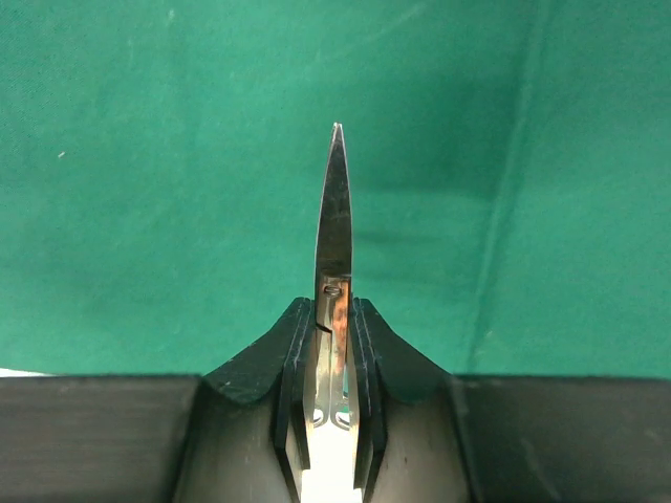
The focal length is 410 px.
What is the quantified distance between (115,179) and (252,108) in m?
0.083

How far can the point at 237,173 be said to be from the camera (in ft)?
0.623

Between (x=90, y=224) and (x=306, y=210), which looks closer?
(x=306, y=210)

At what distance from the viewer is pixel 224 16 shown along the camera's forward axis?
151 mm

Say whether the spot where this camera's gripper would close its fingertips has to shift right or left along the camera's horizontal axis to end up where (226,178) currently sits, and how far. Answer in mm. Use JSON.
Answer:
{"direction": "left", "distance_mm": 47}

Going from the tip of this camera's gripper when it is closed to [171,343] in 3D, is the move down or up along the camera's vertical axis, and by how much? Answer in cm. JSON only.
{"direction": "down", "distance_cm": 4.3}

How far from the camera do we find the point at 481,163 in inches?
6.70

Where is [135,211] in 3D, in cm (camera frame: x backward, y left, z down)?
(-21.1, 10.2, -2.0)

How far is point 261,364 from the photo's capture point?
85 mm

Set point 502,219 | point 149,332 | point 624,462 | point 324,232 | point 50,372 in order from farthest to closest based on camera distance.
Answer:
point 50,372
point 149,332
point 502,219
point 324,232
point 624,462

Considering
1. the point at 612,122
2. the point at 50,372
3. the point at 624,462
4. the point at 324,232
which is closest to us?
the point at 624,462

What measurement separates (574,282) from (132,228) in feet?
0.741

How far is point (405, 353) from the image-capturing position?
9.0 cm

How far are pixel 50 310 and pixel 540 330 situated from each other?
30.3 centimetres

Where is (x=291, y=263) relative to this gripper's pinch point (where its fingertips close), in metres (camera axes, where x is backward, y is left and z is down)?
(-0.068, 0.019, -0.012)

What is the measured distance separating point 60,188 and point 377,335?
0.632 ft

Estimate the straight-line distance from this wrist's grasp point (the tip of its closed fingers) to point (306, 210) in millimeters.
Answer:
61

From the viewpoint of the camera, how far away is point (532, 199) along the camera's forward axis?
0.176 meters

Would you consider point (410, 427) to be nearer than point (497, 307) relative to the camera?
Yes

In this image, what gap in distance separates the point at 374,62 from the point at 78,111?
133 millimetres

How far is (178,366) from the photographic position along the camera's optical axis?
0.944 ft

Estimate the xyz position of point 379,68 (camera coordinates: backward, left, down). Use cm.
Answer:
(-15.4, -1.7, -6.8)

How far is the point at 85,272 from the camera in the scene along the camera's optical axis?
24.4 centimetres

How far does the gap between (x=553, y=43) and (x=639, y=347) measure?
16.8cm

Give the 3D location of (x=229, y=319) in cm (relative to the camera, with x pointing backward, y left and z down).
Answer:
(-25.0, 6.3, 4.2)

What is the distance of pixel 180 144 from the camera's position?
7.28 inches

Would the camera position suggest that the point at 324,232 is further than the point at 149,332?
No
